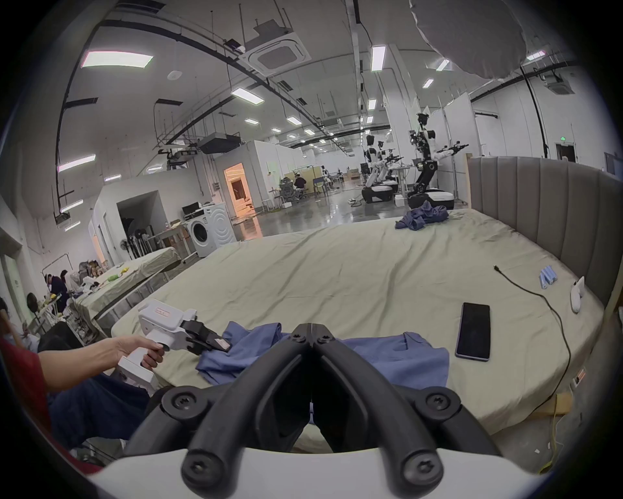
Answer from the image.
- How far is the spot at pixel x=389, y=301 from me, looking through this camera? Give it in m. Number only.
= 0.435
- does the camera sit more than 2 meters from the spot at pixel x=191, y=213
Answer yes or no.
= yes
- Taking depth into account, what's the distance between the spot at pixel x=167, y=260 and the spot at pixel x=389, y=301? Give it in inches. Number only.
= 78.6
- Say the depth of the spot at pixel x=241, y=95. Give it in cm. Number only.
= 327.3
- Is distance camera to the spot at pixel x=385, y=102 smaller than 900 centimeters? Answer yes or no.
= yes
